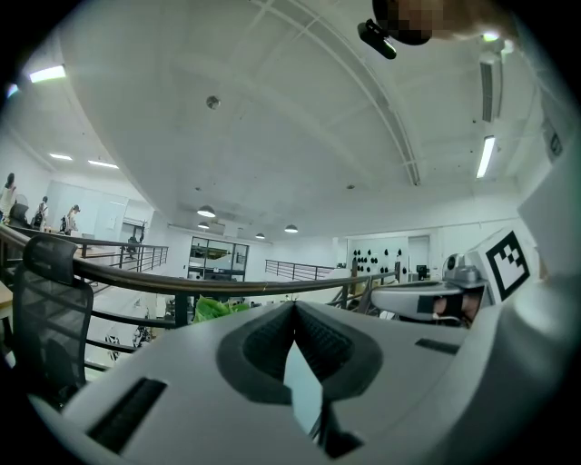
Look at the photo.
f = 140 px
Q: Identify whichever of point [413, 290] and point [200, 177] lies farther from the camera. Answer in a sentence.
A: Point [200, 177] lies farther out.
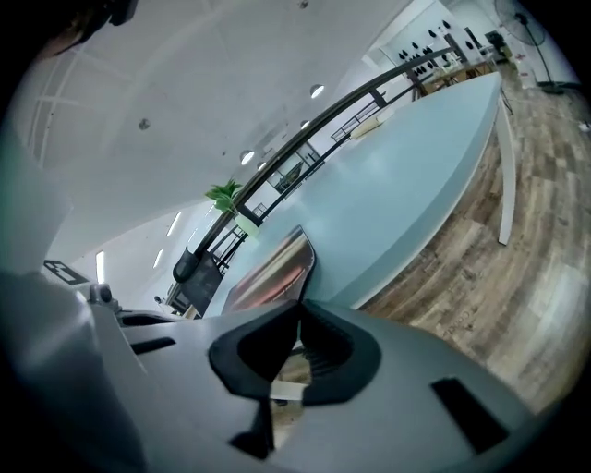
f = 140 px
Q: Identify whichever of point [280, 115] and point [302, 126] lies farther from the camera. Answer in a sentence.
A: Point [302, 126] lies farther out.
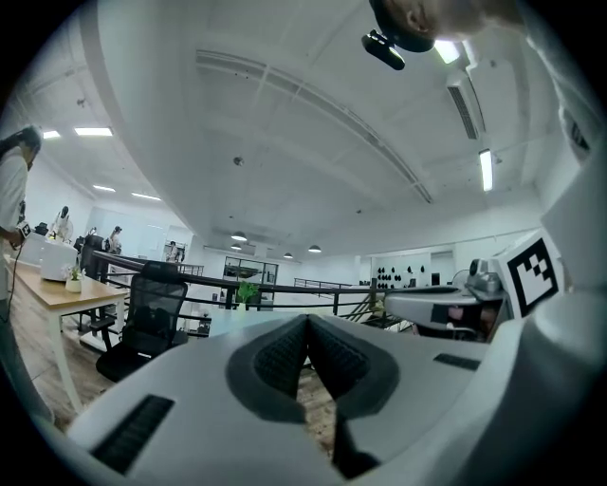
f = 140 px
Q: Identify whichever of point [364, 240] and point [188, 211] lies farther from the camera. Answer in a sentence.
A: Point [364, 240] lies farther out.
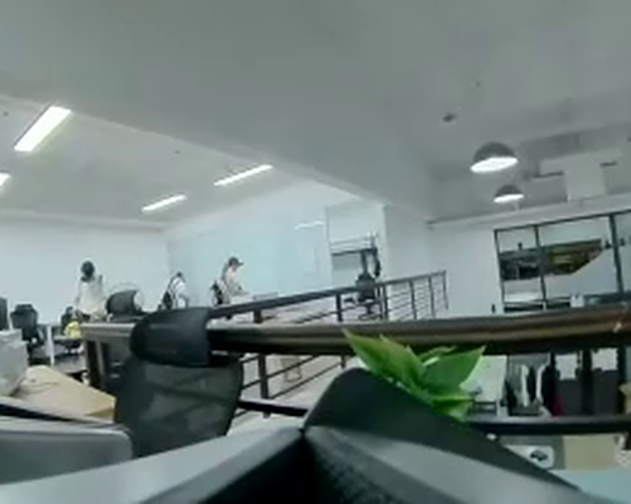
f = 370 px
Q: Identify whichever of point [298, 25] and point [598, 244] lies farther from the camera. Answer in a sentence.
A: Point [598, 244] lies farther out.
